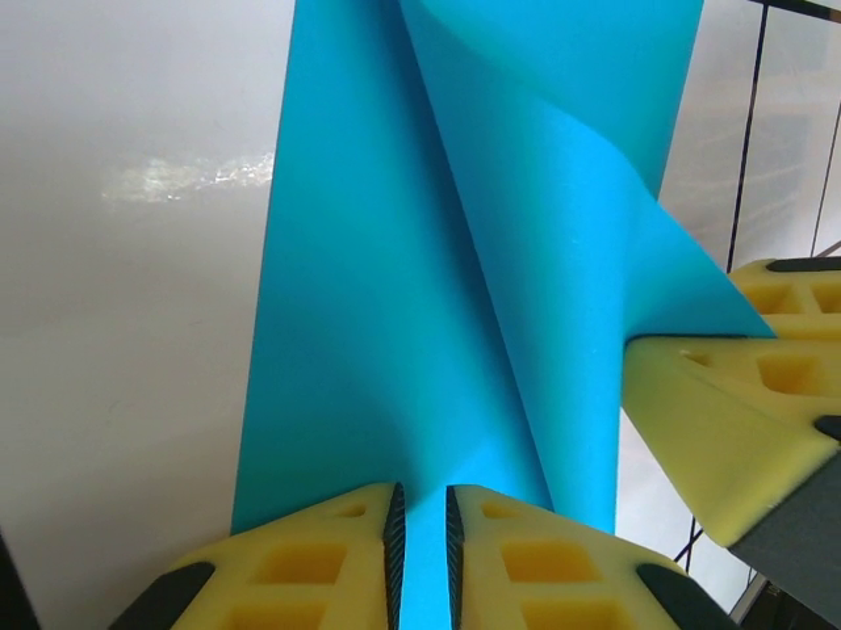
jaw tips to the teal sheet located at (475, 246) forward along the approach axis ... 18 mm
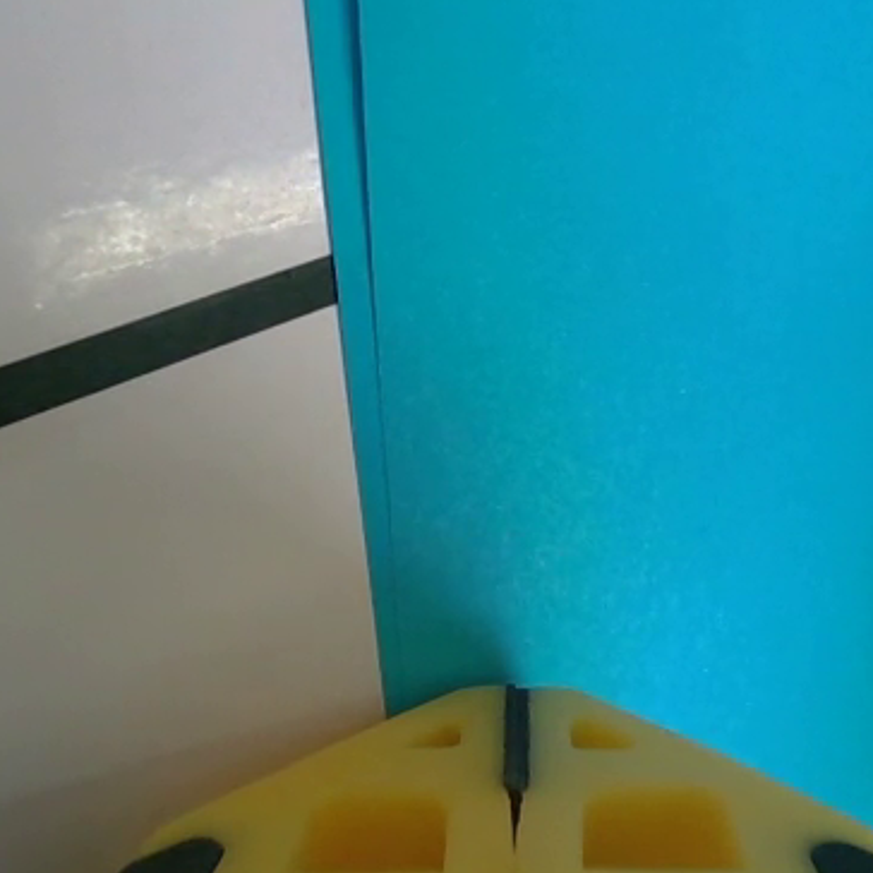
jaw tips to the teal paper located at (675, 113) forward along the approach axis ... 32 mm
